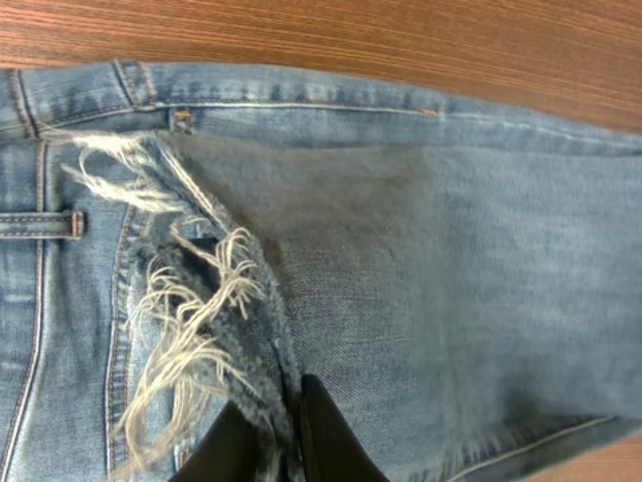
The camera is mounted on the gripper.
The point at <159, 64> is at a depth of two hundred eight millimetres.
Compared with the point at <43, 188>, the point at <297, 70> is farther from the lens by thirty-seven millimetres.
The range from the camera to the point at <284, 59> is two hundred thirty millimetres.
